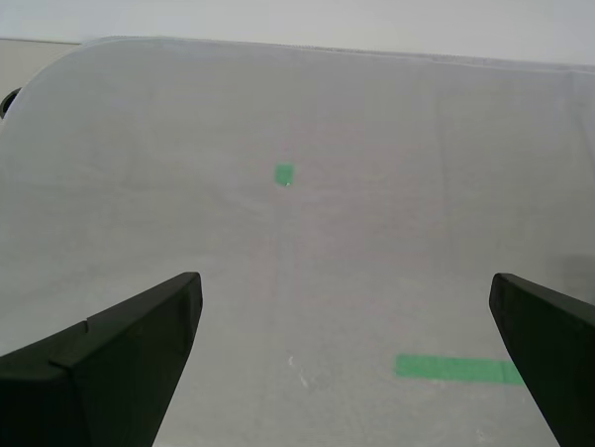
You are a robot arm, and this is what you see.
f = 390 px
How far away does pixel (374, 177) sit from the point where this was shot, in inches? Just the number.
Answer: 15.6
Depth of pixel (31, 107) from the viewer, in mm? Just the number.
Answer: 433
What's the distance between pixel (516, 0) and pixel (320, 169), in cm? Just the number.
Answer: 28.3
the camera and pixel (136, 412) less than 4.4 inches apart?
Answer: yes
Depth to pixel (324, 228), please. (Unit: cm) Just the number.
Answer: 37.1
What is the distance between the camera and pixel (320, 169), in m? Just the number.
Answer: 0.401
